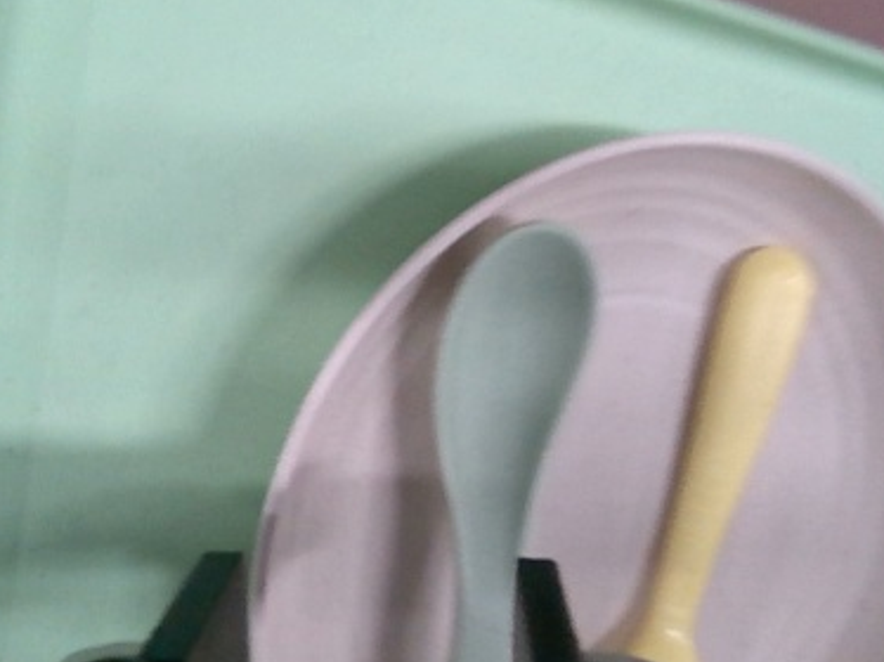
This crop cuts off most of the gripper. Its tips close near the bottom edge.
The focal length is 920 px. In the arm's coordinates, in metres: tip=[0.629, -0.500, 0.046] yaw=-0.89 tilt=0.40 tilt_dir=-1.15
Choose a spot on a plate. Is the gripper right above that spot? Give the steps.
Plate: pixel (854, 424)
Going straight down, the gripper lands at: (327, 561)
Offset right in the picture ≈ 0.141 m
Offset up in the picture ≈ 0.011 m
Picture right, in the arm's axes = (cos(yaw), sin(yaw)) = (cos(-0.89), sin(-0.89)) = (0.629, -0.777)
Picture up, in the arm's axes = (-sin(yaw), cos(yaw)) = (0.777, 0.629)
Move = offset right × picture right + offset up × picture up = 0.141 × (0.629, -0.777) + 0.011 × (0.777, 0.629) = (0.097, -0.103) m
New position = tip + move = (0.629, -0.500) + (0.097, -0.103) = (0.726, -0.603) m
Distance to move = √(0.097² + (-0.103)²) = 0.141 m
Lined up (within 0.02 m)? 0.141 ≥ 0.02, so no
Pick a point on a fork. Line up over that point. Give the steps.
Fork: pixel (726, 424)
Going straight down, the gripper lands at: (327, 561)
Offset right in the picture ≈ 0.097 m
Offset up in the picture ≈ 0.018 m
Picture right, in the arm's axes = (cos(yaw), sin(yaw)) = (cos(-0.89), sin(-0.89)) = (0.629, -0.777)
Picture up, in the arm's axes = (-sin(yaw), cos(yaw)) = (0.777, 0.629)
Move = offset right × picture right + offset up × picture up = 0.097 × (0.629, -0.777) + 0.018 × (0.777, 0.629) = (0.075, -0.064) m
New position = tip + move = (0.629, -0.500) + (0.075, -0.064) = (0.704, -0.564) m
Distance to move = √(0.075² + (-0.064)²) = 0.099 m
Lined up already (within 0.02 m)? 0.099 ≥ 0.02, so no
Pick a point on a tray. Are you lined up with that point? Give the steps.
Tray: pixel (145, 190)
Going straight down, the gripper lands at: (327, 561)
Offset right in the picture ≈ -0.030 m
Offset up in the picture ≈ 0.079 m
Picture right, in the arm's axes = (cos(yaw), sin(yaw)) = (cos(-0.89), sin(-0.89)) = (0.629, -0.777)
Picture up, in the arm's axes = (-sin(yaw), cos(yaw)) = (0.777, 0.629)
Move = offset right × picture right + offset up × picture up = -0.030 × (0.629, -0.777) + 0.079 × (0.777, 0.629) = (0.043, 0.073) m
New position = tip + move = (0.629, -0.500) + (0.043, 0.073) = (0.672, -0.427) m
Distance to move = √(0.043² + 0.073²) = 0.085 m
Lined up (within 0.02 m)? 0.085 ≥ 0.02, so no
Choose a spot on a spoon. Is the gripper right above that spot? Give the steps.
Spoon: pixel (502, 403)
Going straight down, the gripper lands at: (327, 561)
Offset right in the picture ≈ 0.033 m
Offset up in the picture ≈ 0.035 m
Picture right, in the arm's axes = (cos(yaw), sin(yaw)) = (cos(-0.89), sin(-0.89)) = (0.629, -0.777)
Picture up, in the arm's axes = (-sin(yaw), cos(yaw)) = (0.777, 0.629)
Move = offset right × picture right + offset up × picture up = 0.033 × (0.629, -0.777) + 0.035 × (0.777, 0.629) = (0.048, -0.004) m
New position = tip + move = (0.629, -0.500) + (0.048, -0.004) = (0.677, -0.504) m
Distance to move = √(0.048² + (-0.004)²) = 0.048 m
Lined up (within 0.02 m)? 0.048 ≥ 0.02, so no
